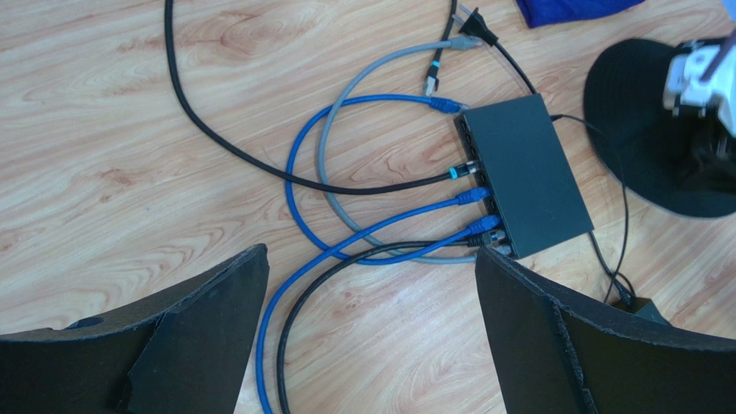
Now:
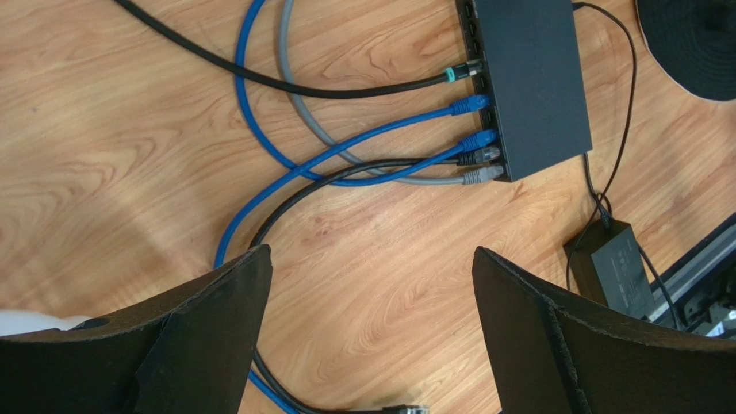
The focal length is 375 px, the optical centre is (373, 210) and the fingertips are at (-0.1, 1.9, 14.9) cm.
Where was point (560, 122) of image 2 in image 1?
[558, 207]
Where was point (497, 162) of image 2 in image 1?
[504, 243]
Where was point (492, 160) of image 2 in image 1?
[499, 242]
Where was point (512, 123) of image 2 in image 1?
[511, 209]
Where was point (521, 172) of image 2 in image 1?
[528, 250]
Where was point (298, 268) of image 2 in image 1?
[330, 337]
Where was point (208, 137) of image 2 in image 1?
[262, 226]
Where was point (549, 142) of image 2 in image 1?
[550, 224]
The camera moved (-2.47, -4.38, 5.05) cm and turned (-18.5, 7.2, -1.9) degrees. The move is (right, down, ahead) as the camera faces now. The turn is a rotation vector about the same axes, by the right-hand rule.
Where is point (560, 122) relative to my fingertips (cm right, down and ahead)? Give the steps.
Same point in image 1: (558, 207)
Lens distortion: small
Corrected for the turn = (558, 207) rotated by (18.5, -7.2, 1.9) degrees = (512, 90)
Shift in x = 512 - 560 = -48 px
Pixels from centre = 512 - 373 = 139 px
Depth = (focal length · move right - pixels from centre · move ahead) / shift = (375 · (-2.47) - 139 · 5.05) / (-48) = (-926.25 - 701.95) / (-48) = -1628.2 / (-48) = 33.9 cm
Right of the camera ≈ 17.1 cm
Down from the camera ≈ -8.0 cm
Offset = (right, down, depth) - fingertips = (17.1, -8.0, 33.9) - (-0.1, 1.9, 14.9) = (17.2, -9.9, 19.0) cm
Would the fingertips close on that exact spot? no
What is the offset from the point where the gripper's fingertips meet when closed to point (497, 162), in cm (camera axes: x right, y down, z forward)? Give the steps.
Same point in image 1: (504, 243)
Lens distortion: small
Corrected for the turn = (504, 243) rotated by (18.5, -7.2, 1.9) degrees = (456, 125)
Shift in x = 456 - 497 = -41 px
Pixels from centre = 456 - 373 = 83 px
Depth = (focal length · move right - pixels from centre · move ahead) / shift = (375 · (-2.47) - 83 · 5.05) / (-41) = (-926.25 - 419.15) / (-41) = -1345.4 / (-41) = 32.8 cm
Right of the camera = (x - centre x) · depth / focal length = (497 - 373) · 32.8 / 375 = 10.8 cm
Down from the camera = (y - centre y) · depth / focal length = (162 - 210) · 32.8 / 375 = -4.2 cm
Offset = (right, down, depth) - fingertips = (10.8, -4.2, 32.8) - (-0.1, 1.9, 14.9) = (10.9, -6.1, 17.9) cm
Would the fingertips close on that exact spot? no
